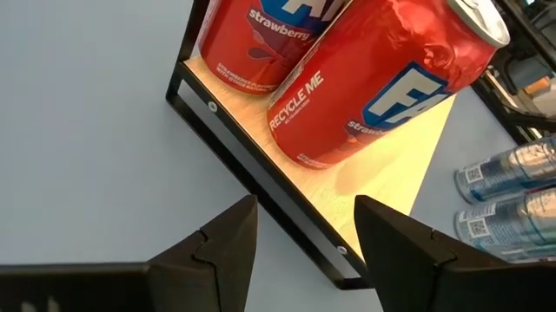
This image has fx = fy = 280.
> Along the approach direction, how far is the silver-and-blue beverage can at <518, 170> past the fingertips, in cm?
It's 20.9 centimetres.
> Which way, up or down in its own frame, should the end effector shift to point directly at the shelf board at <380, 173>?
In the tool frame, the vertical direction toward the shelf board at <380, 173> is down.
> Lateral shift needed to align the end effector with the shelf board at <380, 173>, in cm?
It comes to 7.1 centimetres to the right.
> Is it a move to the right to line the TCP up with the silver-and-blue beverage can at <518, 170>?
Yes
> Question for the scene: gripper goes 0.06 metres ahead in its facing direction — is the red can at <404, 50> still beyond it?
No
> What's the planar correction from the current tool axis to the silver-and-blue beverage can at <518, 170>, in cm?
It's 27.0 centimetres to the right and 7.0 centimetres down in the gripper's frame.
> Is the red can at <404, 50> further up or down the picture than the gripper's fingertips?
In the picture, the red can at <404, 50> appears further up.
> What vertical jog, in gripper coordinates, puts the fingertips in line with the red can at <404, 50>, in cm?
In the gripper's frame, the vertical correction needed to align with the red can at <404, 50> is 5.8 centimetres up.
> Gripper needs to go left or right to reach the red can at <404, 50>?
That's right.
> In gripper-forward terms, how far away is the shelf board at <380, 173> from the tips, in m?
Approx. 0.115 metres.
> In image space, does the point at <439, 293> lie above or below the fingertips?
In the 2D image, the point at <439, 293> is below the fingertips.
